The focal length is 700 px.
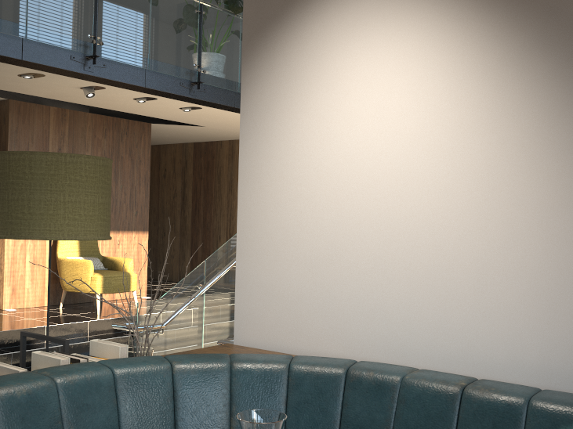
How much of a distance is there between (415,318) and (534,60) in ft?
2.64

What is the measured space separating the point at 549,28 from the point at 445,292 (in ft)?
2.55

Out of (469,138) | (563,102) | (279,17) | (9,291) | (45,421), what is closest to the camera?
(45,421)

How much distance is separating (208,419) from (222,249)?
14.6 feet

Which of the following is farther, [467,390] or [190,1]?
[190,1]

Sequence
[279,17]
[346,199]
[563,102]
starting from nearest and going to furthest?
[563,102] → [346,199] → [279,17]

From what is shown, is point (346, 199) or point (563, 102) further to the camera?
point (346, 199)

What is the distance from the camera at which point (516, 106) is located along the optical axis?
190 cm

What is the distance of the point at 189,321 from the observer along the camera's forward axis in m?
6.06

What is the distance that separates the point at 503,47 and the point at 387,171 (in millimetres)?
491

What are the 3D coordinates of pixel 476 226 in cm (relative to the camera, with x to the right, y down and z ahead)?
(54, 3, 196)

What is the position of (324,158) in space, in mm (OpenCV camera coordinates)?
(124, -184, 2280)

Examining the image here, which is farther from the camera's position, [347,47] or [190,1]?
[190,1]

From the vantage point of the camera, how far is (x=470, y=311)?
6.43ft

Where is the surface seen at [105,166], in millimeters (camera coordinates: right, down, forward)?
(-652, -173, 2516)

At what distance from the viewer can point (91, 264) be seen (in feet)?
28.8

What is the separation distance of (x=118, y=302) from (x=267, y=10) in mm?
8167

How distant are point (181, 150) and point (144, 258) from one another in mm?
3357

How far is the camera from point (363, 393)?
192 cm

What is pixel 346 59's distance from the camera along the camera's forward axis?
88.1 inches

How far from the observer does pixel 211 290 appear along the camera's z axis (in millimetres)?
6267

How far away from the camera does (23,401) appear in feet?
5.48

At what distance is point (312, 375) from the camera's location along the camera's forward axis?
1991 millimetres
